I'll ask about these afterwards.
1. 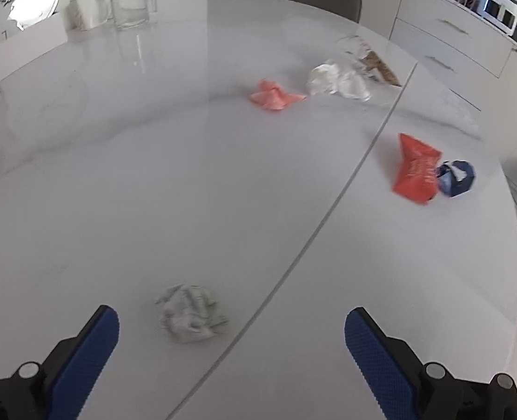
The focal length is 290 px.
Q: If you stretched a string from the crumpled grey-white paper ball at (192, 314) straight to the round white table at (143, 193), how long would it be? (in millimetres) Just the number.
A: 118
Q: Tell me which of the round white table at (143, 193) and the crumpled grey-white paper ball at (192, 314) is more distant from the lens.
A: round white table
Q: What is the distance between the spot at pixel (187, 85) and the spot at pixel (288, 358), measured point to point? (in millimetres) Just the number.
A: 326
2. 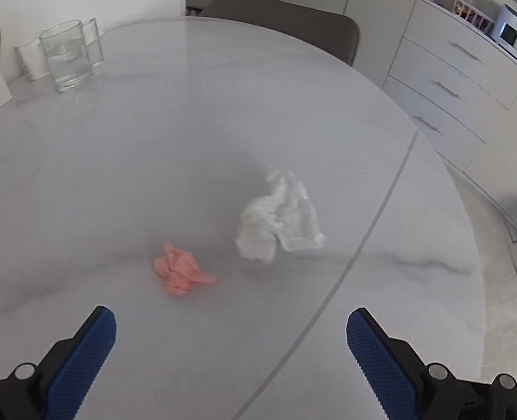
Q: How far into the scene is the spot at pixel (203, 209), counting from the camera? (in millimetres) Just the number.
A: 298
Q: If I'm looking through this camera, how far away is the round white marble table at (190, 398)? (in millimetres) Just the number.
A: 190
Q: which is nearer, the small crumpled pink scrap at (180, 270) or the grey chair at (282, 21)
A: small crumpled pink scrap
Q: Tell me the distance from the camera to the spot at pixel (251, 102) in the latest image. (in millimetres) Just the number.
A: 426
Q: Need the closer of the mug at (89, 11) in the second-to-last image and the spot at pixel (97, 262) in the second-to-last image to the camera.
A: spot at pixel (97, 262) in the second-to-last image
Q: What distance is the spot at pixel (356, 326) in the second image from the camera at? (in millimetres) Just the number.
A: 104
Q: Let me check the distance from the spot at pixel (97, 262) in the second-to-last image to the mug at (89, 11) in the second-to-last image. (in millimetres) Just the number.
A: 668
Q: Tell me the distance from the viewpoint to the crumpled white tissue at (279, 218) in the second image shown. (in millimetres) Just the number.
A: 278
